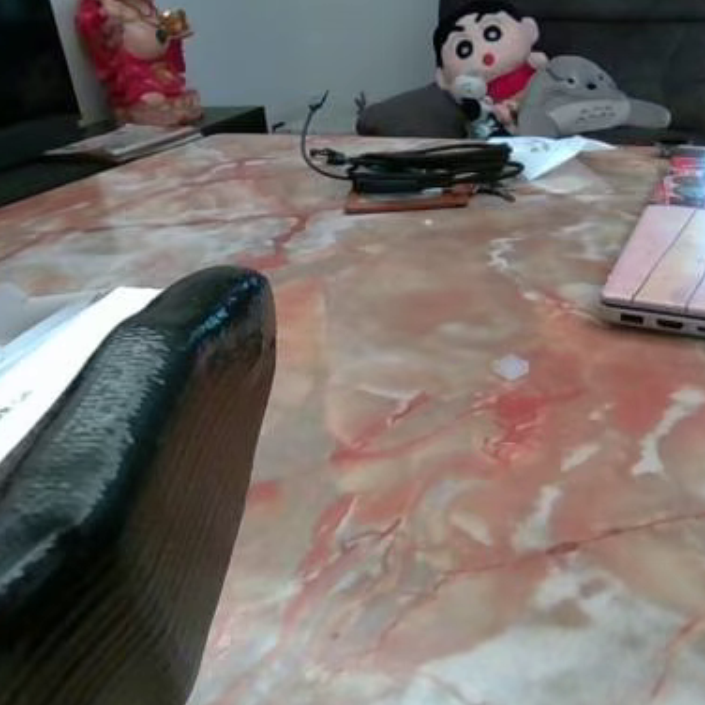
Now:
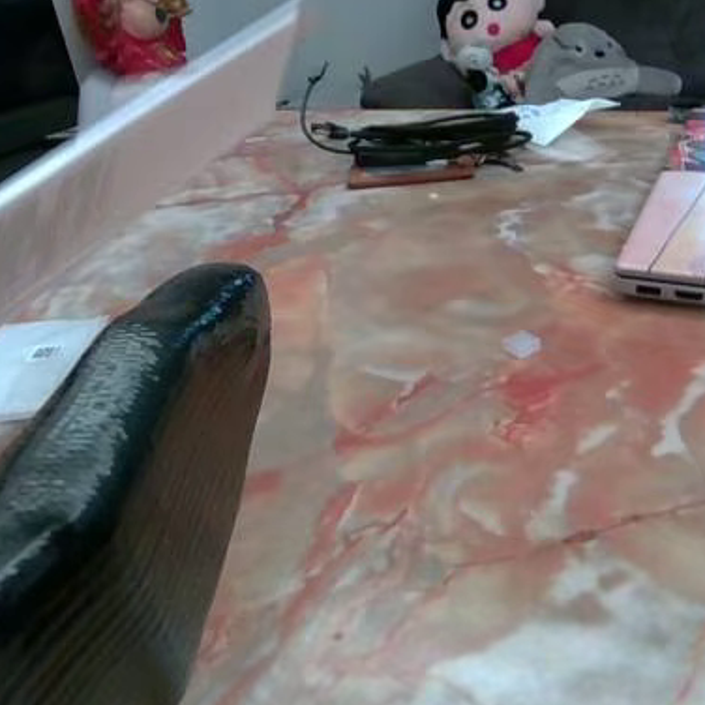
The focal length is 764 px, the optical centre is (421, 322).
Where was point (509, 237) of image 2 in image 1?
[500, 264]
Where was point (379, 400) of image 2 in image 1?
[375, 416]
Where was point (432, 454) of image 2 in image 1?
[424, 469]
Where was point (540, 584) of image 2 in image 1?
[525, 590]
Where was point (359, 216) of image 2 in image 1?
[356, 240]
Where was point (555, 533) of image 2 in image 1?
[540, 544]
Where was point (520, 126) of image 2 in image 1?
[512, 157]
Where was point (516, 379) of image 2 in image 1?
[505, 400]
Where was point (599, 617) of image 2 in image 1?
[578, 622]
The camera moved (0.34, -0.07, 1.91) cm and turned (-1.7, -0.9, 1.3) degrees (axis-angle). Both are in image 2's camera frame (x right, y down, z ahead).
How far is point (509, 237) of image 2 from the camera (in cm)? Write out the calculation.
Match in image 1: (500, 264)
Lens distortion: small
Corrected for the turn = (500, 264) rotated by (1.7, 0.9, -1.3) degrees = (511, 239)
Shift in x = 511 − 509 = 2 px, too small to triangulate
Estimated depth ≈ 50.2 cm
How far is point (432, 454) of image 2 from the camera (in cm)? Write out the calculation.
Match in image 1: (424, 469)
Lens distortion: small
Corrected for the turn = (424, 469) rotated by (1.7, 0.9, -1.3) degrees = (439, 445)
Shift in y = 445 − 454 = -9 px, too small to triangulate
Estimated depth ≈ 30.7 cm
